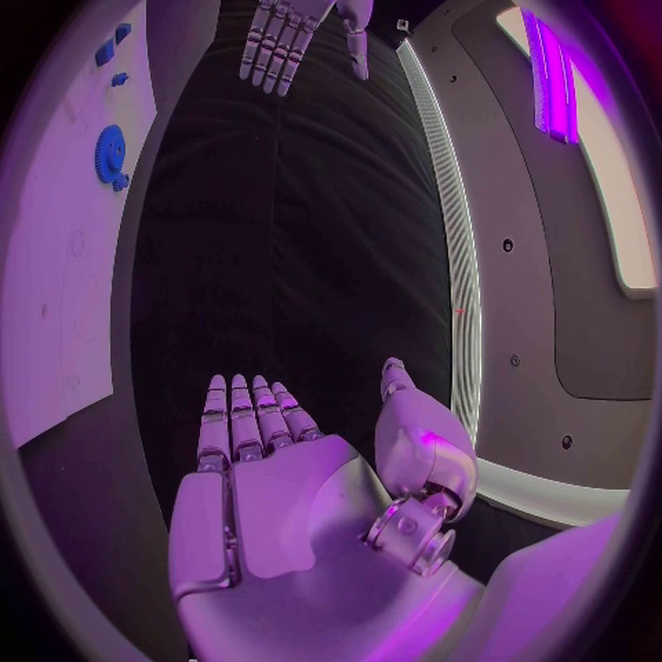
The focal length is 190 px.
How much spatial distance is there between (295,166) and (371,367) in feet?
2.373

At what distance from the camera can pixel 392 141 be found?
2.963 feet

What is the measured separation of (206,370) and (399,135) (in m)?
1.507

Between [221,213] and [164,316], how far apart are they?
1.072 feet

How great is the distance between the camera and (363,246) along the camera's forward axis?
0.744 m

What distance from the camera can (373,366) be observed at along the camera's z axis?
72.9 cm

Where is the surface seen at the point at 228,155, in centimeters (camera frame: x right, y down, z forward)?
(-37.0, -53.5, 53.3)

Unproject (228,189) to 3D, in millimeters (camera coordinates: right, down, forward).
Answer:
(-344, -400, 536)

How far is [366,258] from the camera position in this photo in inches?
29.36

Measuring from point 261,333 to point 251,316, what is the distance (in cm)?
5.2

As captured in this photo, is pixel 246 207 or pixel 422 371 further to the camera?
pixel 422 371

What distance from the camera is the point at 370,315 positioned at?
29.04 inches

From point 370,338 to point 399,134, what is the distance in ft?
3.826

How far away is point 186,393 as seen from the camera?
45.9 cm

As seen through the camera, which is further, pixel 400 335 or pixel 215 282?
pixel 400 335

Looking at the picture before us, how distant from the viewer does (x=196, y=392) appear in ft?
1.552

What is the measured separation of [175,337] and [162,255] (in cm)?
22.1

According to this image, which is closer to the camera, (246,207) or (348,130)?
(246,207)

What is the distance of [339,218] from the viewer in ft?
2.318

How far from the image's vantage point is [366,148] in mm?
802

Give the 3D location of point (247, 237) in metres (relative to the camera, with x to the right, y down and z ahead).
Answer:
(-0.260, -0.248, 0.563)
